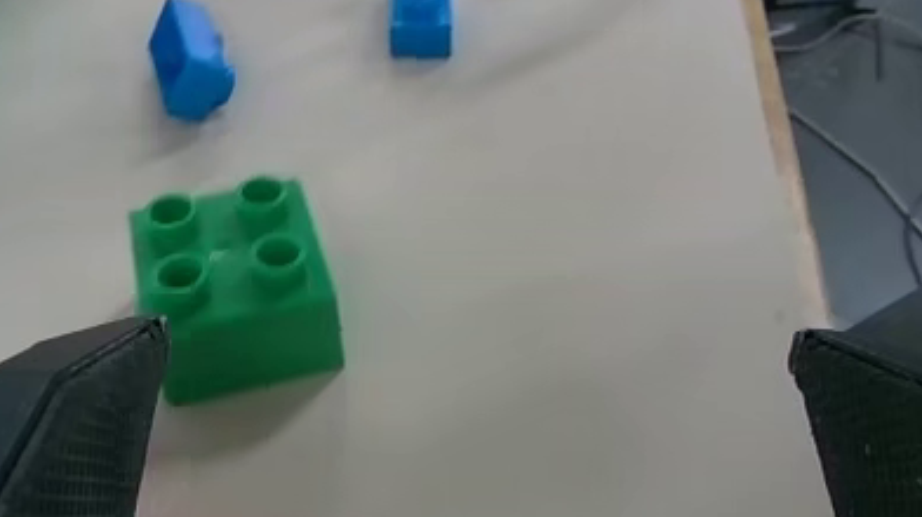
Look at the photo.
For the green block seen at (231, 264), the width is 0.03 m.
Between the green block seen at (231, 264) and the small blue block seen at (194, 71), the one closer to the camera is the green block.
